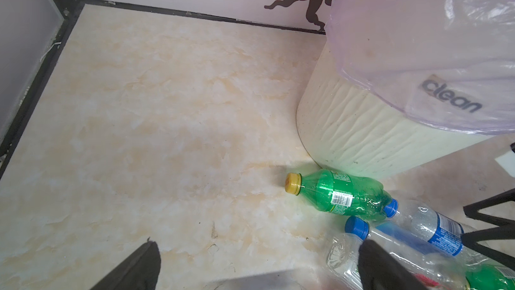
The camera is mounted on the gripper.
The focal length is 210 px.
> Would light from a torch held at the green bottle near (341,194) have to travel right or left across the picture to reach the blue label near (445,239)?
Right
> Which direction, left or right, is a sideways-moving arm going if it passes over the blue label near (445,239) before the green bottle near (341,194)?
Left
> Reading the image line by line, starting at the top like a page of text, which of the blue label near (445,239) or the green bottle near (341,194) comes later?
The blue label
